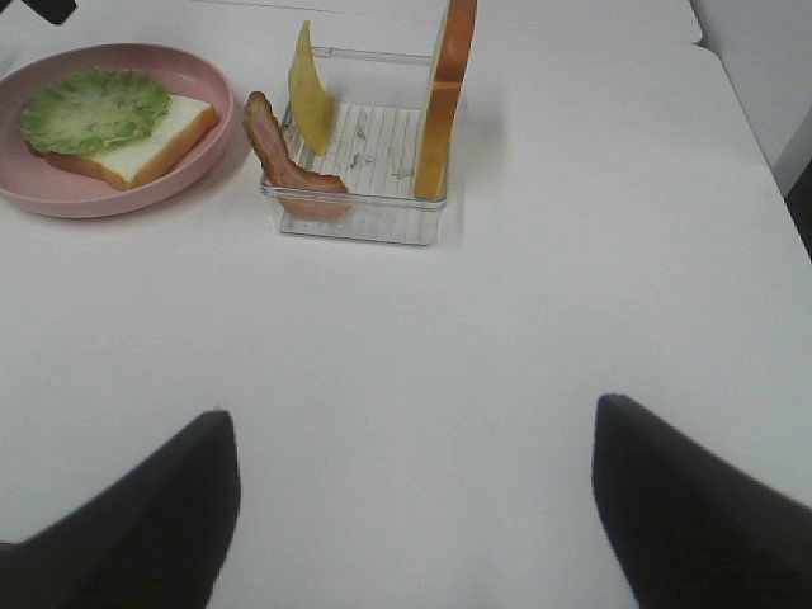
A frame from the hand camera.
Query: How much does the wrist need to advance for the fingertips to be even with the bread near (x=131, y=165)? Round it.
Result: around 38cm
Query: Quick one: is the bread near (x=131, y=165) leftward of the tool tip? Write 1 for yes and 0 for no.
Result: 1
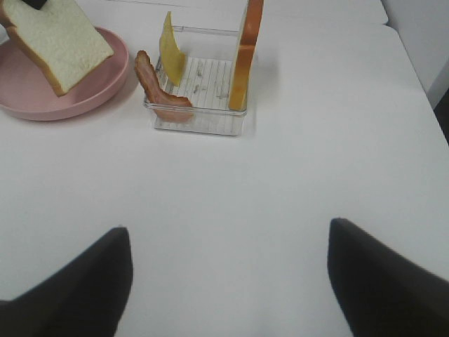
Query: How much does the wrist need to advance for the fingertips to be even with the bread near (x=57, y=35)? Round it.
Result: around 37cm
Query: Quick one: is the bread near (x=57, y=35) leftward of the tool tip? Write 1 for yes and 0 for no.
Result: 1
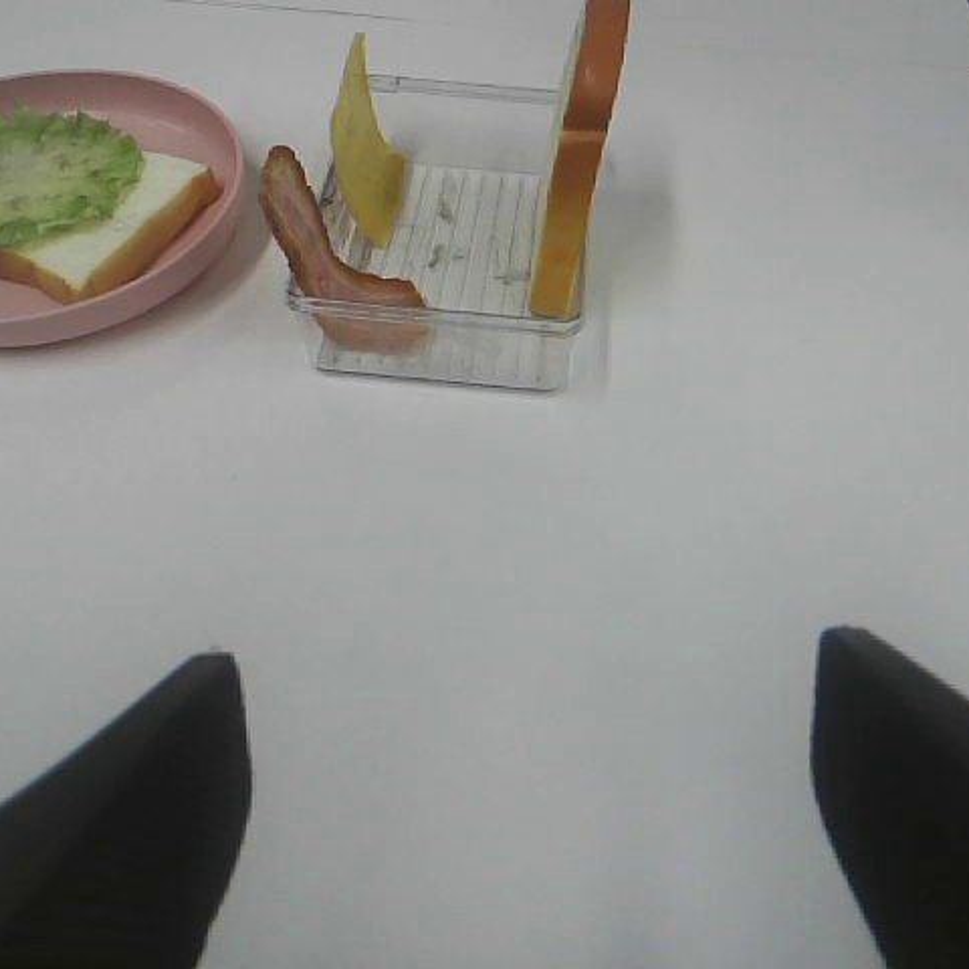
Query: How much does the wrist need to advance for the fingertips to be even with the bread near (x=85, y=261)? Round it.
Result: around 38cm
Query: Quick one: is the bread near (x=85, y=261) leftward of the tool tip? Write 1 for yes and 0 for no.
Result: 1
